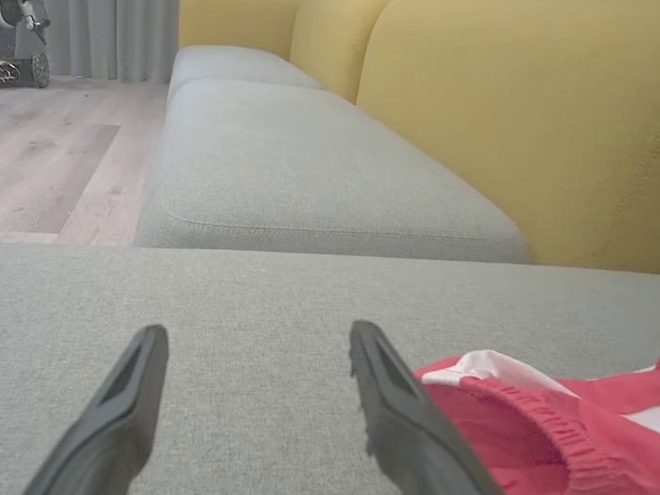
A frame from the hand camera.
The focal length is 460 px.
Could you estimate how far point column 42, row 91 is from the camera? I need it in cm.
It's about 267 cm away.
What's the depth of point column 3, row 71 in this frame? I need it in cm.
Its depth is about 259 cm.
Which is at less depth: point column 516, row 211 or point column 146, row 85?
Should be point column 516, row 211.
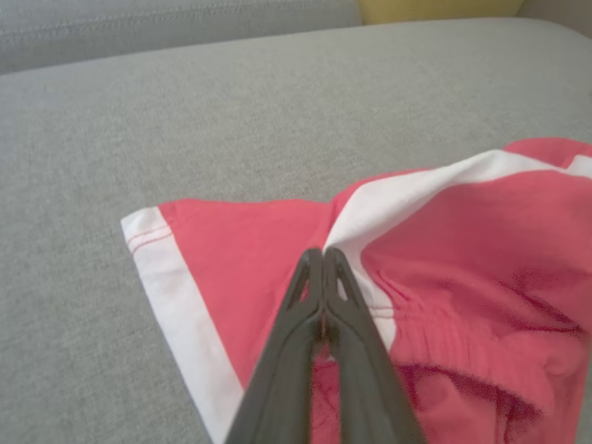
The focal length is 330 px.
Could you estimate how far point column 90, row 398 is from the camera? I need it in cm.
It's about 13 cm away.
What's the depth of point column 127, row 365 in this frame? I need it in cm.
Its depth is about 14 cm.
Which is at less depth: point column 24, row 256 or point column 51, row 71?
Should be point column 24, row 256.
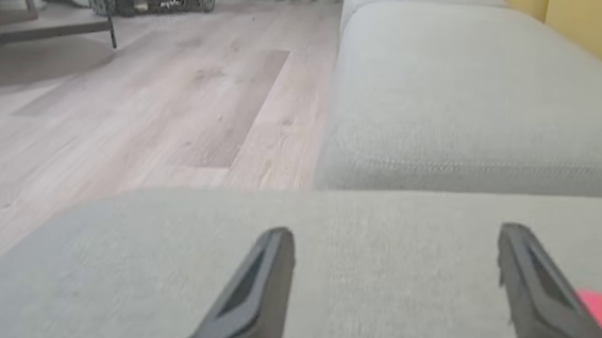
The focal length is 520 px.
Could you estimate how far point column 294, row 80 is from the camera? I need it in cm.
It's about 207 cm away.
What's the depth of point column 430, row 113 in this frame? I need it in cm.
Its depth is about 69 cm.
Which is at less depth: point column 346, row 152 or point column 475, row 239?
Should be point column 475, row 239.
